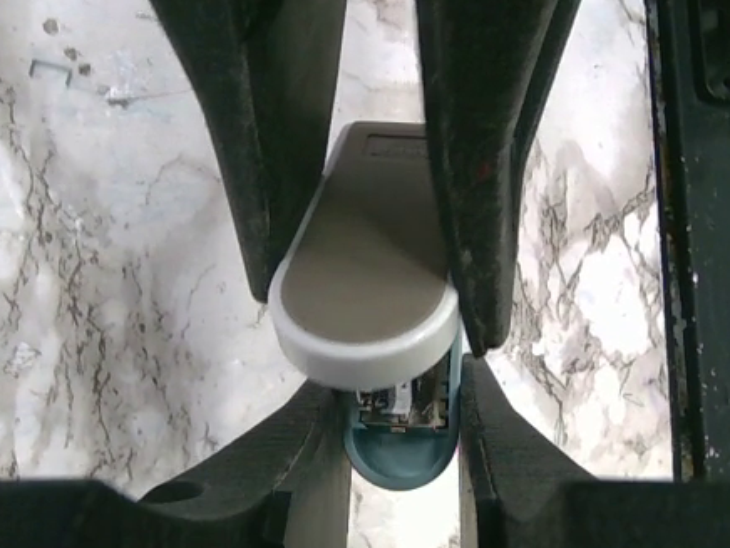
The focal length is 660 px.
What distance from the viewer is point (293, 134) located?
0.318 feet

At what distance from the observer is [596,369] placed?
0.297m

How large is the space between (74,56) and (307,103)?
0.190 meters

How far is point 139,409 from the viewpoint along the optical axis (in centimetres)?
24.4

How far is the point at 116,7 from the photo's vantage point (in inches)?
10.33

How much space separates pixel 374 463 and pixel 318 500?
0.094 feet

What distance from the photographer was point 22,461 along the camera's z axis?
23.2 centimetres

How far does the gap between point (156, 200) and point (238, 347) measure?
0.063m

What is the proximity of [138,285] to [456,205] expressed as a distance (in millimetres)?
192

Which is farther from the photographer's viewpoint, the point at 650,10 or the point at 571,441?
the point at 650,10

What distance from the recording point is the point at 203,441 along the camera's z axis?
9.75 inches

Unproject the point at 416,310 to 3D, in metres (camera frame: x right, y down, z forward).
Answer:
(0.007, 0.005, 0.091)

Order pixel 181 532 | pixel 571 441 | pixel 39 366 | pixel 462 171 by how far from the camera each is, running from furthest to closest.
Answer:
pixel 571 441 > pixel 39 366 > pixel 462 171 > pixel 181 532

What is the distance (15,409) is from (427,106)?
0.697 ft

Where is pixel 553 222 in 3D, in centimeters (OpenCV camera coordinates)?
(8.9, -2.4, 30.2)

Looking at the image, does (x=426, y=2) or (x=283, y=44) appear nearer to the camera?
(x=426, y=2)

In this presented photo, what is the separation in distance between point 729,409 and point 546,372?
4.33 inches

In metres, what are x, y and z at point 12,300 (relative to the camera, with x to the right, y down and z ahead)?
(-0.120, 0.009, 0.238)

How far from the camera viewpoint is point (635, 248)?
31.3 centimetres

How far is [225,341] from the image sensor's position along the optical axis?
0.255m

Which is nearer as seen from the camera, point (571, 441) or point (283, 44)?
point (283, 44)

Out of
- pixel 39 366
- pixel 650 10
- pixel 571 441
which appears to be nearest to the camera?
pixel 39 366

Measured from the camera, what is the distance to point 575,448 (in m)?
0.289
